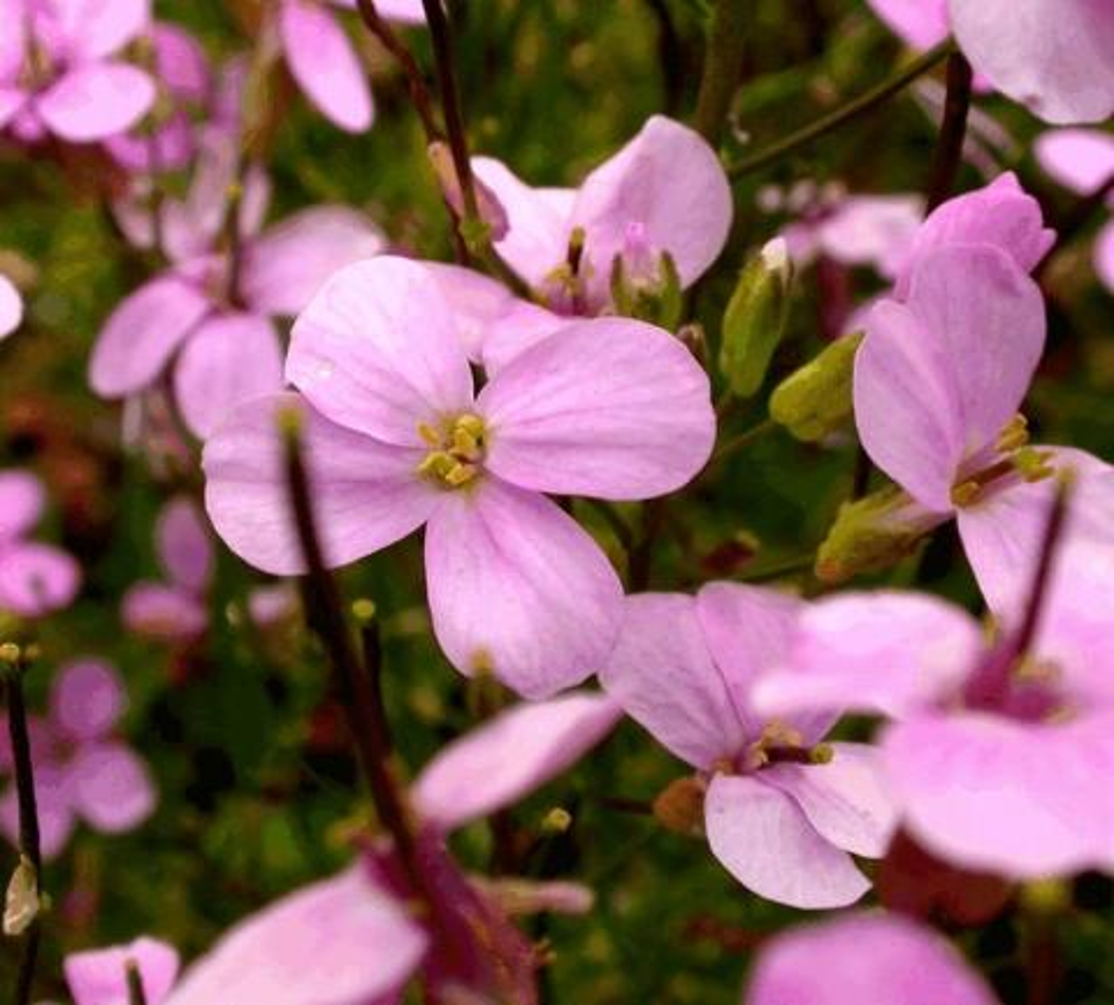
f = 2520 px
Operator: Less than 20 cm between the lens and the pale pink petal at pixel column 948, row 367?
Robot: Yes.
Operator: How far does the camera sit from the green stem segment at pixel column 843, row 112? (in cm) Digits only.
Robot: 10.6
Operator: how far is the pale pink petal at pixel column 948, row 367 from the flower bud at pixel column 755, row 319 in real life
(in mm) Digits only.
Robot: 9
